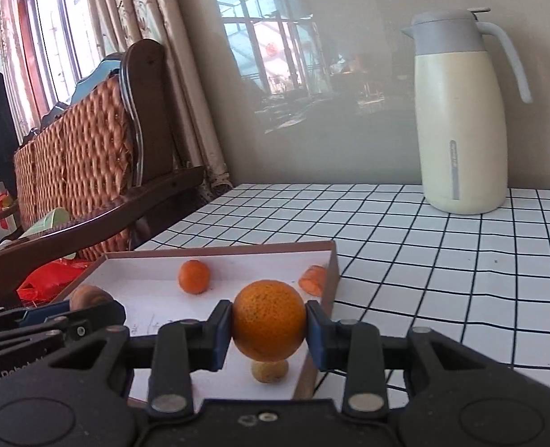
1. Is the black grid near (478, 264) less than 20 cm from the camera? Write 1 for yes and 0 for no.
0
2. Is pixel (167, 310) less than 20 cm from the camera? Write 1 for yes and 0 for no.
0
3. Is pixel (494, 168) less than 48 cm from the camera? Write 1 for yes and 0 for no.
1
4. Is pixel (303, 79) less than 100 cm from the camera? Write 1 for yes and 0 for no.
1
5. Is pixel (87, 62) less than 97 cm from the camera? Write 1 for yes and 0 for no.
0
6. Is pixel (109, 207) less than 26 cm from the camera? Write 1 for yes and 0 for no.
0
